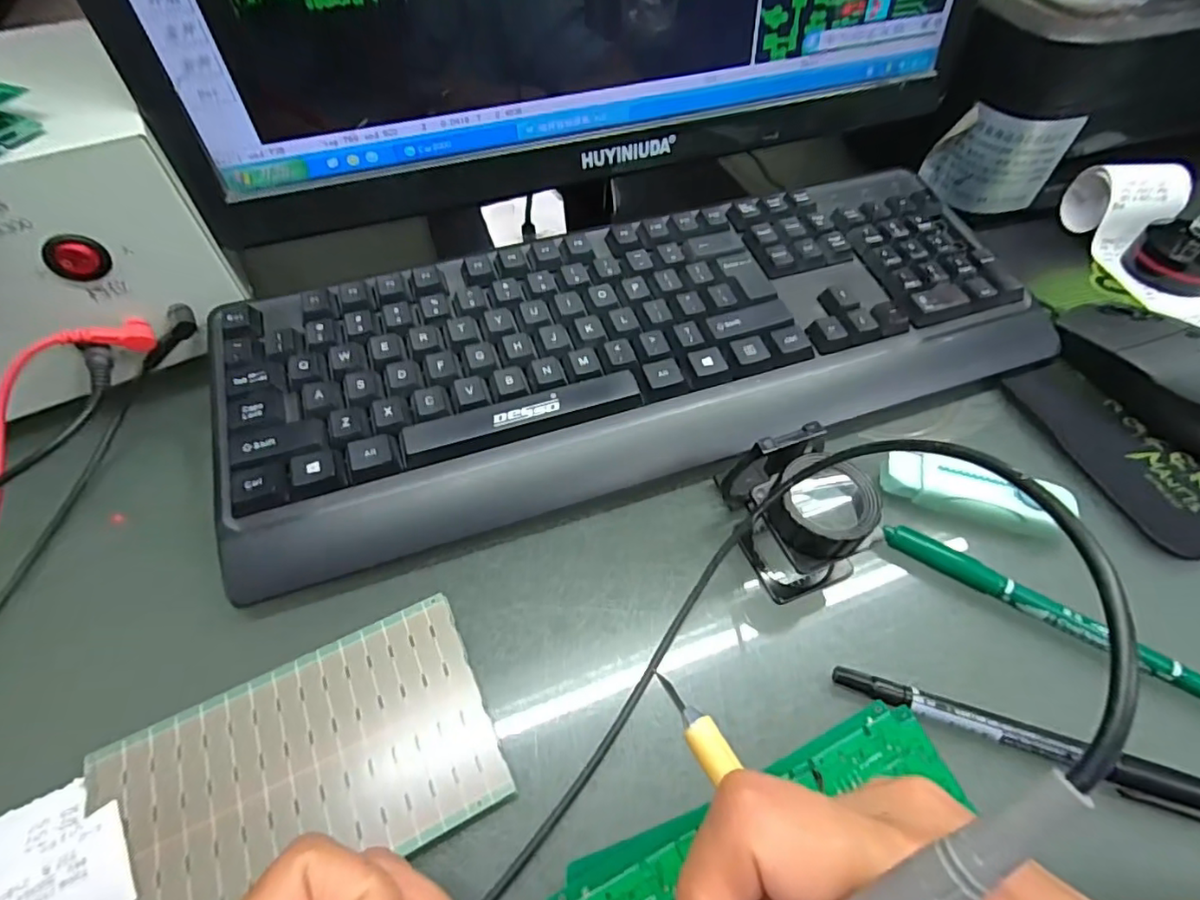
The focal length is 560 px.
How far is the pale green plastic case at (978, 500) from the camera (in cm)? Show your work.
Edge pixels: (881, 468), (1077, 515)
True size ≈ 9.5 cm
Size in pixels = √((1077 - 881)² + (515 - 468)²) = 202 px
Distance = focal length · true size / size in pixels = 560 · 9.5 / 202 = 26.3 cm
